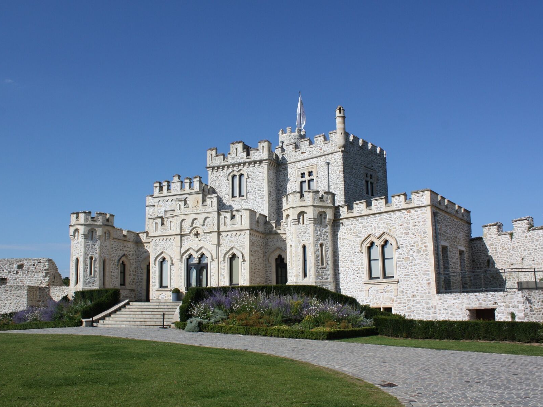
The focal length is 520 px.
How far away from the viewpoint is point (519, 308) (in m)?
22.8

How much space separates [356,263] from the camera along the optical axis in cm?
2948

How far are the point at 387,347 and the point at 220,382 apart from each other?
28.2 feet

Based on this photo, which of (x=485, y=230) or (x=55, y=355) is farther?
(x=485, y=230)

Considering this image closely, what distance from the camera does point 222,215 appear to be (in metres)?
33.3

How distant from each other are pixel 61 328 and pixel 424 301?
735 inches

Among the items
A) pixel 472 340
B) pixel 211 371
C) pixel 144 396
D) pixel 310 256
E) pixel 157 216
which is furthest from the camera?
pixel 157 216

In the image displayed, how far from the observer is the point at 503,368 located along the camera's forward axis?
13772mm

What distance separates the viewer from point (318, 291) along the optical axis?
2767 cm

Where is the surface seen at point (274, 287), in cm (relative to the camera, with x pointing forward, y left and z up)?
(2786, -15, -447)

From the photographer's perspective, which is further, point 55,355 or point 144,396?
point 55,355

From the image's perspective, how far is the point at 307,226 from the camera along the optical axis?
30.2 meters

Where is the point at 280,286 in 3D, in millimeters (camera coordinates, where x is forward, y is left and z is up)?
(27816, -476, -4410)

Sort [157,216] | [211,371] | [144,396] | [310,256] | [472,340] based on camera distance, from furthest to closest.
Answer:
1. [157,216]
2. [310,256]
3. [472,340]
4. [211,371]
5. [144,396]

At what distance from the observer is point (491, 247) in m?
30.5

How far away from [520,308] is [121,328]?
18906 millimetres

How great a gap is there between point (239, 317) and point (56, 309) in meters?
13.3

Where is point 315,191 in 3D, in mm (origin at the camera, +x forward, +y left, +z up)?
(30282, -2520, 675)

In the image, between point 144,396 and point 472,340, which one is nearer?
point 144,396

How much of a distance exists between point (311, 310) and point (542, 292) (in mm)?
10169

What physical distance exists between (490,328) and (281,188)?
20.3m

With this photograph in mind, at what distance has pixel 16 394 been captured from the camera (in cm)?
1002

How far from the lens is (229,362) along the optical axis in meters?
14.3
